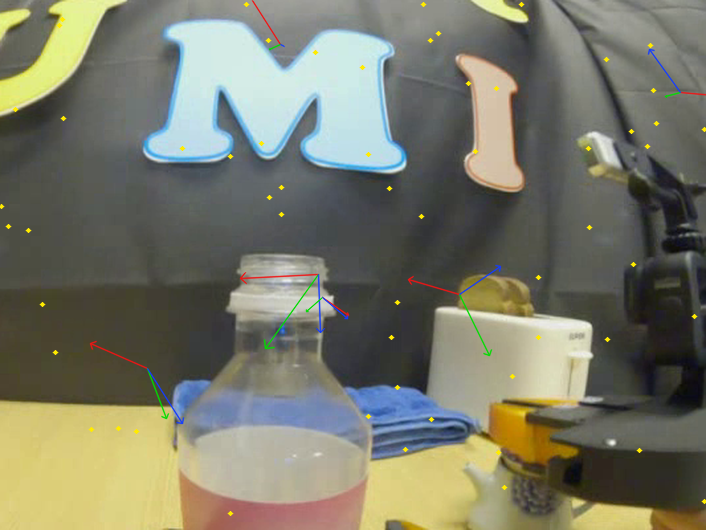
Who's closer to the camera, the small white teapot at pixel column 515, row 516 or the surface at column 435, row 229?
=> small white teapot at pixel column 515, row 516
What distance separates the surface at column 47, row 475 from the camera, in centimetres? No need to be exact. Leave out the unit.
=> 25
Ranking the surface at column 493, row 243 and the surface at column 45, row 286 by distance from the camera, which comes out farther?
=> surface at column 493, row 243
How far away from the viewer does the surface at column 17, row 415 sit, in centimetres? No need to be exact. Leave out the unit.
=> 37
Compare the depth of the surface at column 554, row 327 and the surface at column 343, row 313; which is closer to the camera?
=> surface at column 554, row 327
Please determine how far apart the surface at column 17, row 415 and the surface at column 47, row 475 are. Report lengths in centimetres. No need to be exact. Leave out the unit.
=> 19
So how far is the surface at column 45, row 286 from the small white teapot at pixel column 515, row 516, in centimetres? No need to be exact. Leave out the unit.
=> 58
